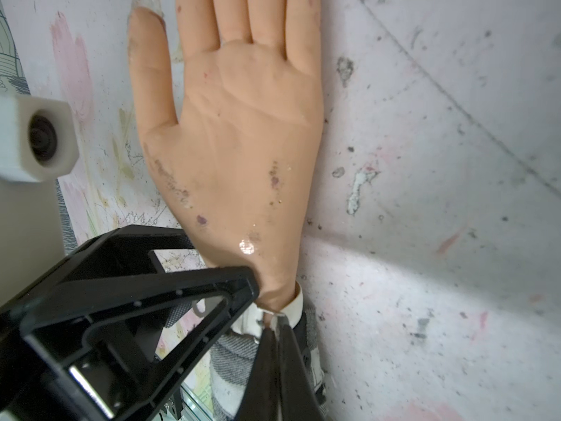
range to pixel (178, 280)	9.8cm
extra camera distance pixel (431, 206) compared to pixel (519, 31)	2.5cm
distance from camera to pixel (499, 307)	9.1cm
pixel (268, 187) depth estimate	10.1cm
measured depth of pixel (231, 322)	10.9cm
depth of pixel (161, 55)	10.8cm
